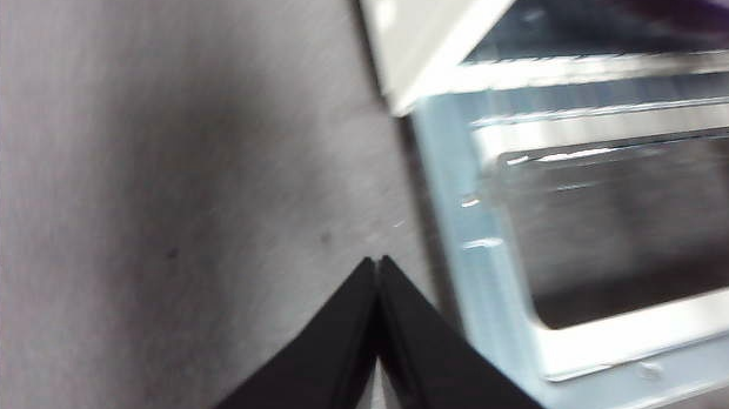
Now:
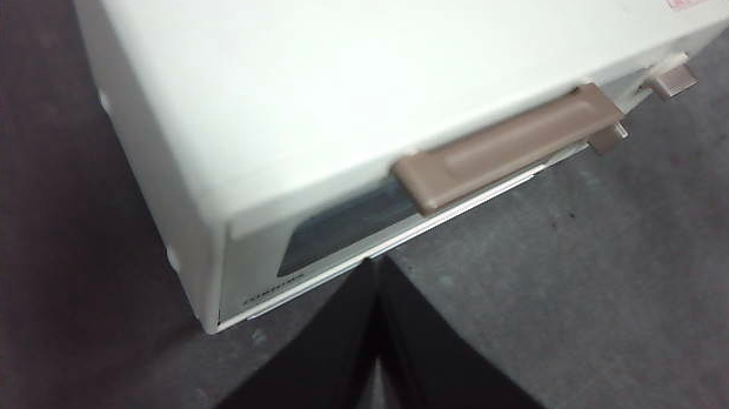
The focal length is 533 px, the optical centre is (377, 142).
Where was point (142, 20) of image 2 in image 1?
out of view
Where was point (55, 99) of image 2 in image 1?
out of view
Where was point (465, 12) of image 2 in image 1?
out of view
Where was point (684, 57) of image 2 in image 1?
out of view
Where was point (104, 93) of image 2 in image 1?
out of view
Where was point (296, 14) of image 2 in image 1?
out of view
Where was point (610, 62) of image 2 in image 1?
out of view
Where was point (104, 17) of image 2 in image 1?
out of view
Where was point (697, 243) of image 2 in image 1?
out of view
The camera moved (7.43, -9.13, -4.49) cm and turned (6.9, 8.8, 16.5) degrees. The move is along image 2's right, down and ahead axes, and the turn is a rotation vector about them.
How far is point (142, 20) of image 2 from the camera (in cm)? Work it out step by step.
Match in image 1: out of view, so can't triangulate
Estimated depth ≈ 21.6 cm
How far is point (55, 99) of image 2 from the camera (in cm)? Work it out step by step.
Match in image 1: out of view, so can't triangulate
Estimated depth ≈ 40.8 cm
